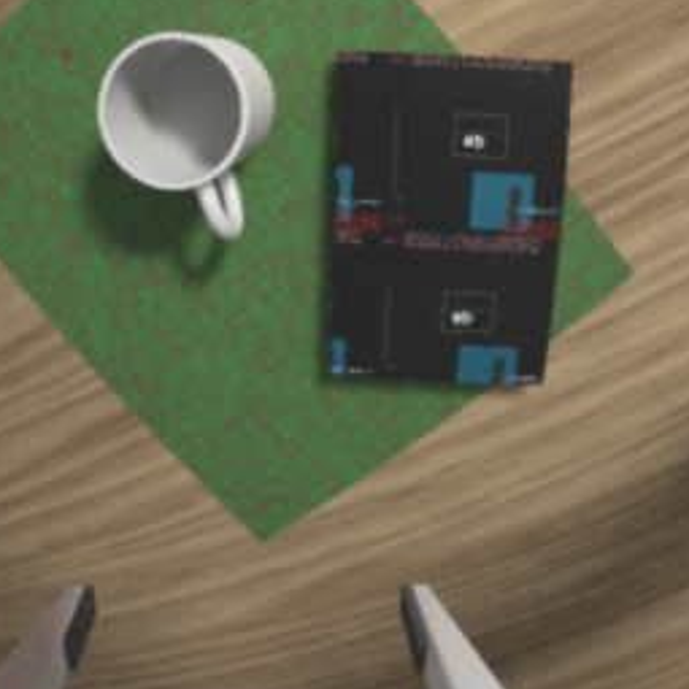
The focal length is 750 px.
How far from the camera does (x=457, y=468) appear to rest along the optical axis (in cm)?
49.3

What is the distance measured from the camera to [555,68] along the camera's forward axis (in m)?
0.380

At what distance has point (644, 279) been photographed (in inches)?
17.27

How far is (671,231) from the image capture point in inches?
16.79

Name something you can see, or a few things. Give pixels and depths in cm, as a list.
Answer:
- mug (187,117): 41.9 cm
- book (447,214): 41.4 cm

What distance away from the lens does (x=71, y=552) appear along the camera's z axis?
1.803 feet

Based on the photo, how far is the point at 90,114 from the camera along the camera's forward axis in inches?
16.77

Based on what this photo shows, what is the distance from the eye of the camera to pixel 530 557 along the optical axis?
516 millimetres

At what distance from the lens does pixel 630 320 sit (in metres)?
0.448
